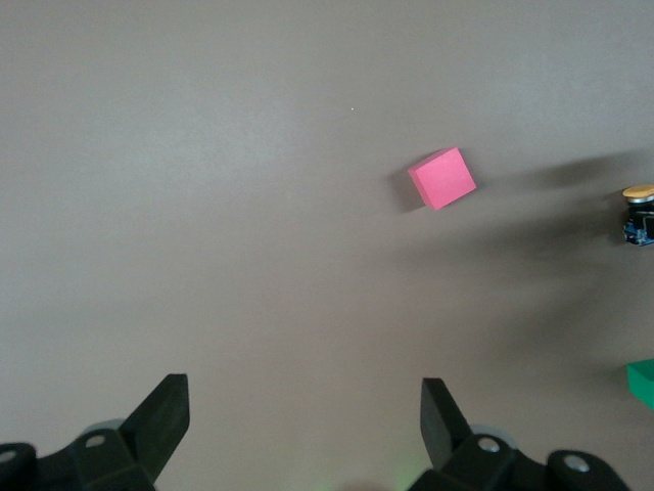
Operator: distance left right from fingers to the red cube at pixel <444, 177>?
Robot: 15.5 centimeters to the right
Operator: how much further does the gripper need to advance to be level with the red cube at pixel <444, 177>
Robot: 35.2 centimeters
